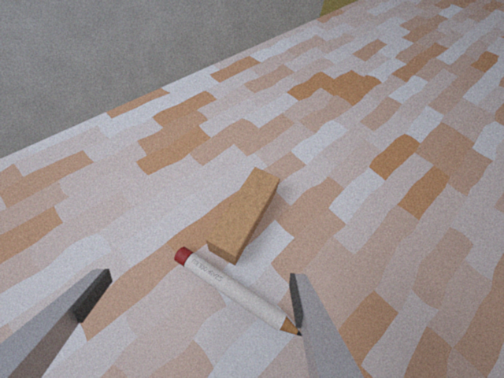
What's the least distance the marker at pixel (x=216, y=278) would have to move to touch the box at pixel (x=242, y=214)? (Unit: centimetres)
0.8
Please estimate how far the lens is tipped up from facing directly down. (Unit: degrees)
31
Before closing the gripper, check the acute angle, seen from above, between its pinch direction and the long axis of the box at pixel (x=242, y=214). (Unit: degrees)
63
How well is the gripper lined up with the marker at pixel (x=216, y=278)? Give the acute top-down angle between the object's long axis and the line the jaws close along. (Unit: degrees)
30
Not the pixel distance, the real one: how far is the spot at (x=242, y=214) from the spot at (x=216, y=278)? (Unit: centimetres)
4.9
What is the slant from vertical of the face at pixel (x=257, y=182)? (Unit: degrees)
90
